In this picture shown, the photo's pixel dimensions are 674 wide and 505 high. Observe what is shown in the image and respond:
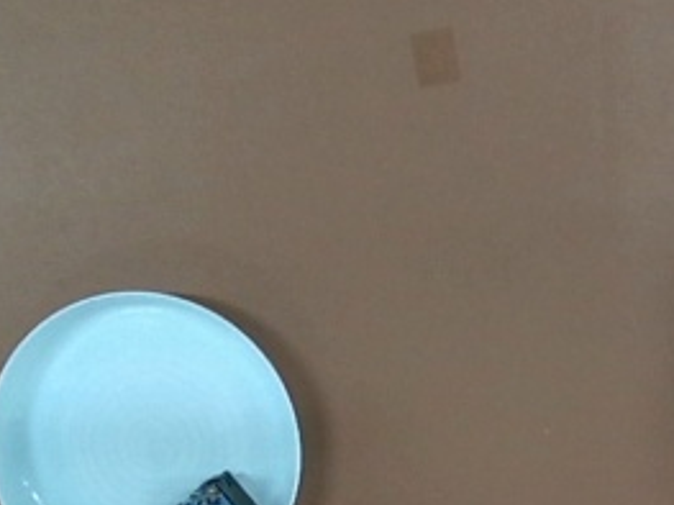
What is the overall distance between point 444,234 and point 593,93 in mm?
113

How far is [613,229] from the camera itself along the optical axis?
0.548m

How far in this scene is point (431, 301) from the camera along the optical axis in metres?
0.568

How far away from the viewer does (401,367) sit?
572 millimetres

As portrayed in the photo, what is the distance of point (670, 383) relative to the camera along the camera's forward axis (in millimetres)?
544

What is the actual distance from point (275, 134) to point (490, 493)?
240 millimetres

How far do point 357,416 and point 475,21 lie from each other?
232mm

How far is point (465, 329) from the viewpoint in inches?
22.23

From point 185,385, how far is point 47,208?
0.422 ft

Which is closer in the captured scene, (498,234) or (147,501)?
(498,234)

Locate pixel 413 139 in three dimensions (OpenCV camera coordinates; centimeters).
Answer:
(4.4, -6.2, 56.7)

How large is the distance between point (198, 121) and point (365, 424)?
0.196 metres

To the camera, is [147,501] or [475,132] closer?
[475,132]

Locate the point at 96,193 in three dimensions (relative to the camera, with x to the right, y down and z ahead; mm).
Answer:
(-135, -32, 601)

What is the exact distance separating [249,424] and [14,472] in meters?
0.141

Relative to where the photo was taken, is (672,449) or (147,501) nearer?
(672,449)

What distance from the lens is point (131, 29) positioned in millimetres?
594

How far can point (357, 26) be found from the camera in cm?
57.1

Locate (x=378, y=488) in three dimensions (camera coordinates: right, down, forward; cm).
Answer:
(2.4, 13.9, 57.7)

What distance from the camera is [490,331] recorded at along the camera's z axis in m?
0.562

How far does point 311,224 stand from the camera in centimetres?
57.9
